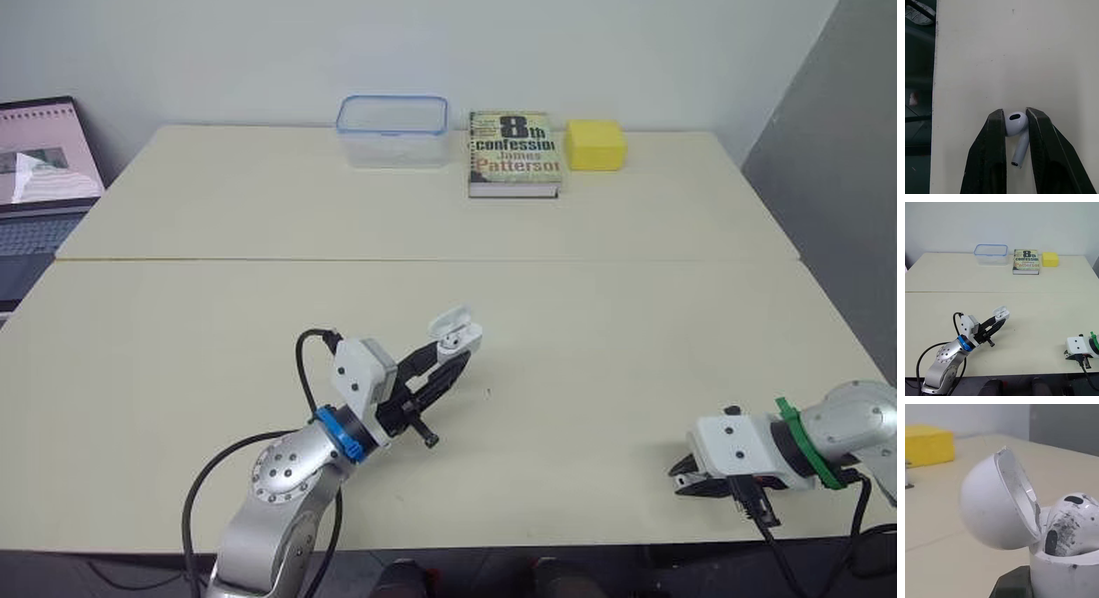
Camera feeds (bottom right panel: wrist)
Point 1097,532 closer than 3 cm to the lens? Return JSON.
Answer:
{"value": false}
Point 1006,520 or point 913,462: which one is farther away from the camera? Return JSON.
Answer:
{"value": "point 913,462"}
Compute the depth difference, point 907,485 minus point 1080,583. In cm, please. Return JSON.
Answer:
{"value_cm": 41.5}
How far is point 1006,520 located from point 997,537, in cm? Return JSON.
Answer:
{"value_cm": 0.5}
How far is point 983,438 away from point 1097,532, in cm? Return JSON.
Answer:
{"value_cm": 76.3}
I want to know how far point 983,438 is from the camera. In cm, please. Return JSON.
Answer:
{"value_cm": 82.1}
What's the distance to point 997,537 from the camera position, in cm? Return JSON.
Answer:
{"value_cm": 7.6}
